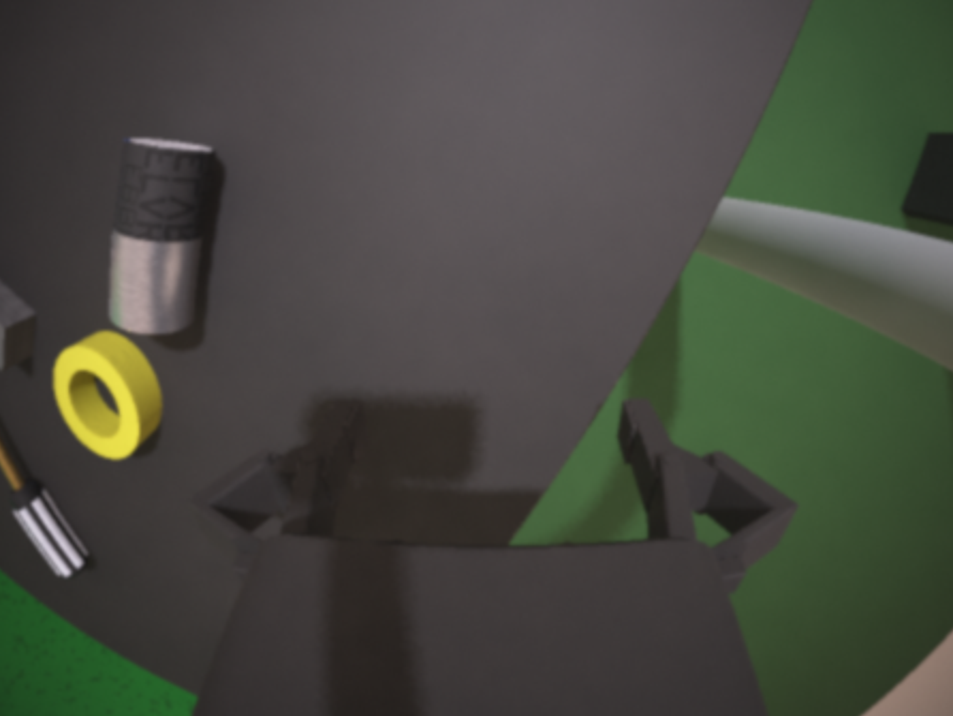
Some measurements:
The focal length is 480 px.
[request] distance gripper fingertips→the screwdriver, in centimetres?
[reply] That's about 27.0 centimeters.
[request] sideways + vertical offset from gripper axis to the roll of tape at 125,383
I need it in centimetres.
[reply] You'd go 14.2 centimeters left and 1.6 centimeters up.
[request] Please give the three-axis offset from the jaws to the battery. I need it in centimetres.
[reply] Should be 10.2 centimeters left, 7.3 centimeters up and 1.1 centimeters back.
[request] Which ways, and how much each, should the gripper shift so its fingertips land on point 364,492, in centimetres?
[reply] 5.3 centimeters left, 4.4 centimeters down and 0.5 centimeters forward to get there.
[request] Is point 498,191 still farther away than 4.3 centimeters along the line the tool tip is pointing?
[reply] no
